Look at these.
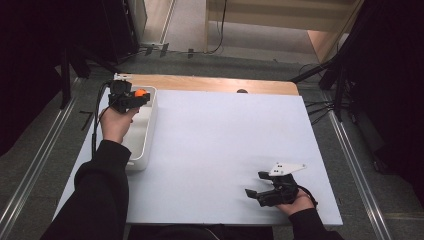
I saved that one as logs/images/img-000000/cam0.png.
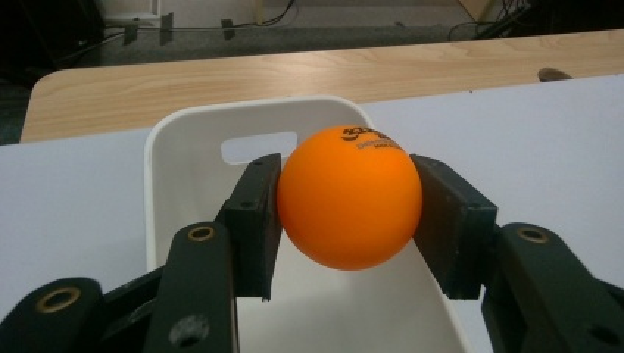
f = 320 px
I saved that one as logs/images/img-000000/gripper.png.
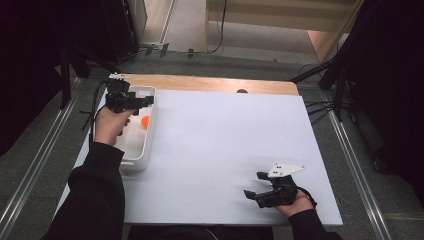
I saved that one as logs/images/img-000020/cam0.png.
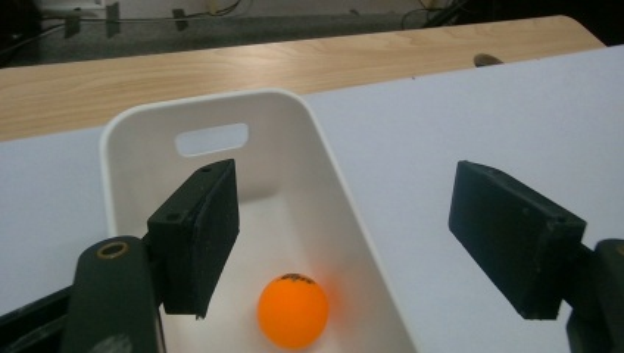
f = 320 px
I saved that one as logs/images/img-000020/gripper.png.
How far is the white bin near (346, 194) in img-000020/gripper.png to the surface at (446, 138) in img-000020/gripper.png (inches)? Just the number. 8.3
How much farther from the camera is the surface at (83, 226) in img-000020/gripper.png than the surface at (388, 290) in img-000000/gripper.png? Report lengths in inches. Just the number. 2.4
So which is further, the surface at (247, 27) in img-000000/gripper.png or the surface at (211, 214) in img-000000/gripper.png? surface at (247, 27) in img-000000/gripper.png
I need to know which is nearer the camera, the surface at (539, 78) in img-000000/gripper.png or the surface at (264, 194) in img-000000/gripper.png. surface at (264, 194) in img-000000/gripper.png
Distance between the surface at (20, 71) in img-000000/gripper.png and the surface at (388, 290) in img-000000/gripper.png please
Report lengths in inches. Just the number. 67.4
